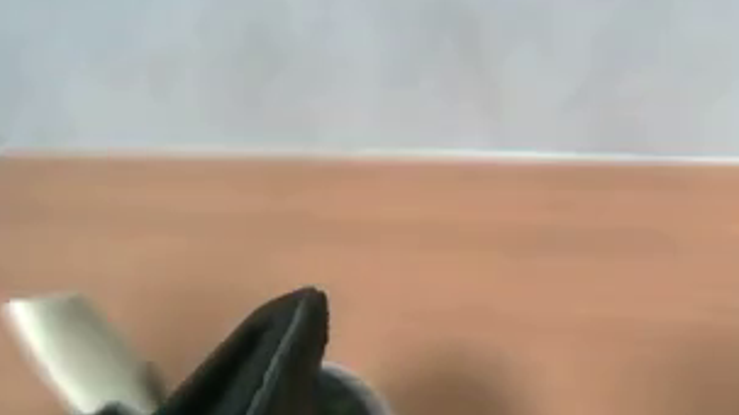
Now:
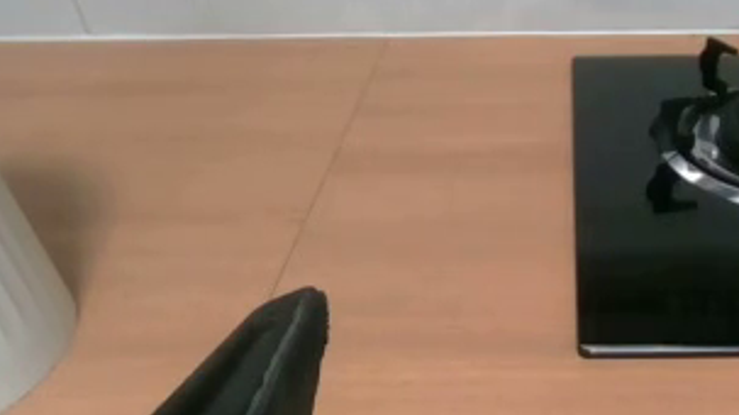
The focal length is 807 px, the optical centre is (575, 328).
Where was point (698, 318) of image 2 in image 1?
out of view
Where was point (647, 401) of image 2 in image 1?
out of view
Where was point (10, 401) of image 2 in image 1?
out of view
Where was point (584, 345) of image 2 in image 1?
out of view
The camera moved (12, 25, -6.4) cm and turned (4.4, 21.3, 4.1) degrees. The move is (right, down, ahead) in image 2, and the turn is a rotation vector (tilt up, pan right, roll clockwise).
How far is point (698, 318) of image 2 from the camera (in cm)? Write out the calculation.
Match in image 1: out of view, so can't triangulate
Depth ~ 49.0 cm
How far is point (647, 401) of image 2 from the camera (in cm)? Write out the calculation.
Match in image 1: out of view, so can't triangulate
Depth ~ 44.4 cm
